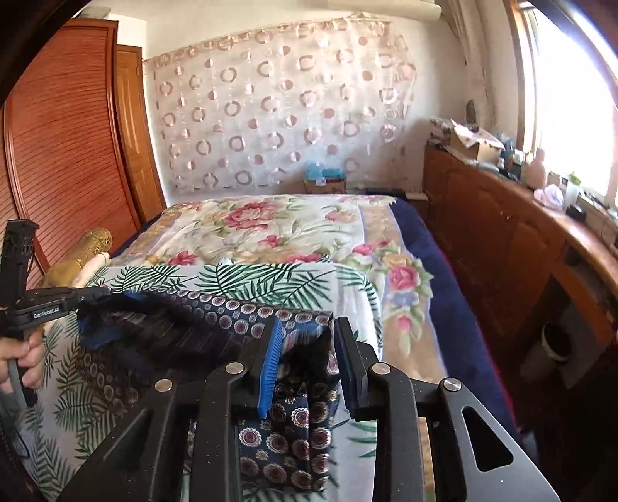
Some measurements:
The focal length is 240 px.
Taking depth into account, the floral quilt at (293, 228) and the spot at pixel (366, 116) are 120 cm apart.
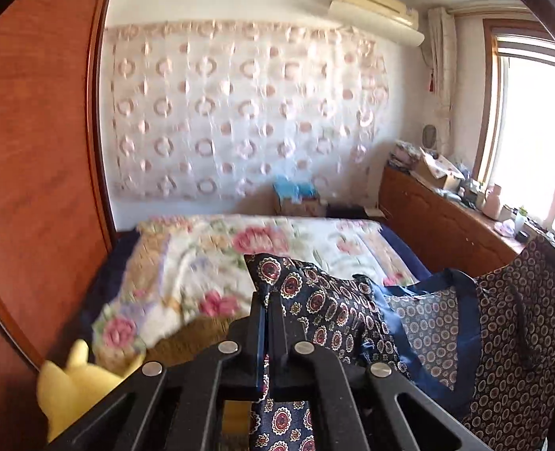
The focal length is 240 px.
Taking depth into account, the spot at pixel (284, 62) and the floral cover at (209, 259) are 147 cm apart.
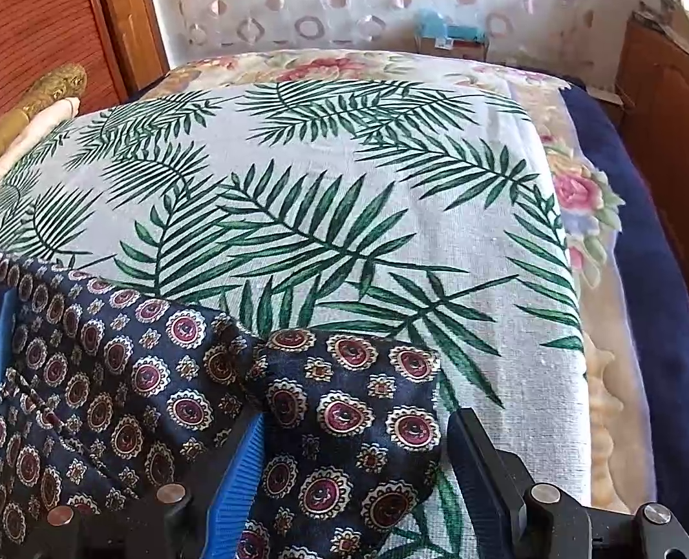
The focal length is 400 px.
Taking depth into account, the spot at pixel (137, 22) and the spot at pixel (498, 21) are 178 cm apart.
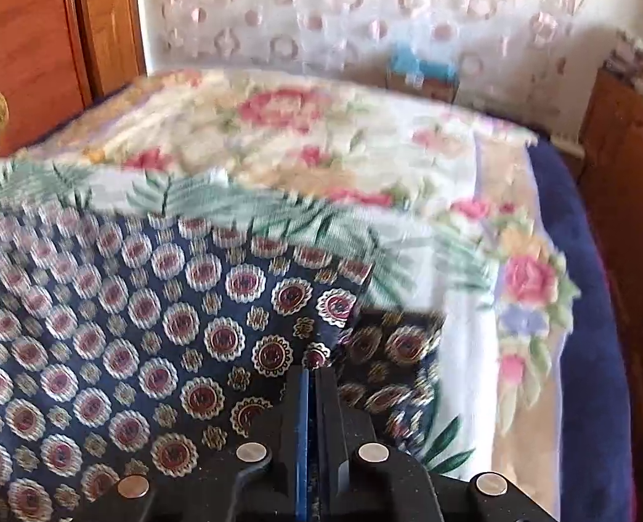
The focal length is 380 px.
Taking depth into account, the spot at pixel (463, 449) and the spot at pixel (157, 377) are 13 cm apart.
